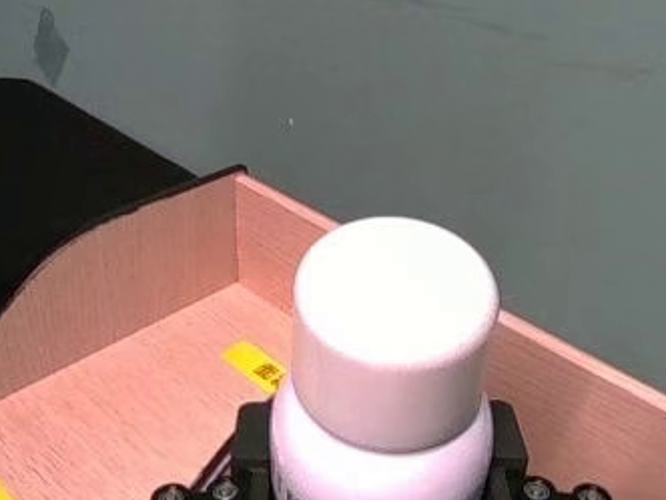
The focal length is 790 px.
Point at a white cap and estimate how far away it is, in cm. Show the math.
Position in the image: (394, 298)
Opposite edges: (389, 451), (400, 218)
Size in pixels = √((400 − 389)² + (451 − 218)²) = 233 px
Actual size ≈ 3.9 cm
Depth = focal length × actual size ÷ size in pixels = 790 × 3.9 ÷ 233 = 13.2 cm
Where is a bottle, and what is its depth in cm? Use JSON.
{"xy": [380, 412], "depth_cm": 12.2}
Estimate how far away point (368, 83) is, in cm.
47.1
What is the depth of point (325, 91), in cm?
49.9
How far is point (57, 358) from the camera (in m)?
0.296
